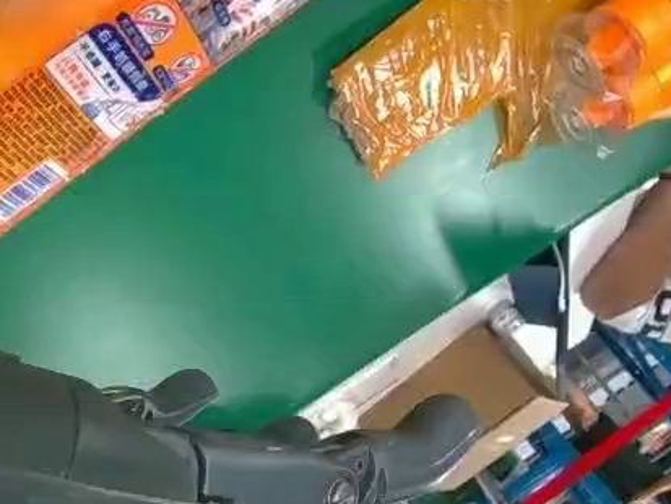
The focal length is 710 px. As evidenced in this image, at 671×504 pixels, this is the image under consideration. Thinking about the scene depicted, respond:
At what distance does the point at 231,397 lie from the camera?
679 millimetres

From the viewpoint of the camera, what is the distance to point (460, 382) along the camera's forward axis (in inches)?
35.50

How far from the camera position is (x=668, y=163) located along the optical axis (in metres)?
0.825

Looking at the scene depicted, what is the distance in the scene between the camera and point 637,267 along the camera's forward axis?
947mm
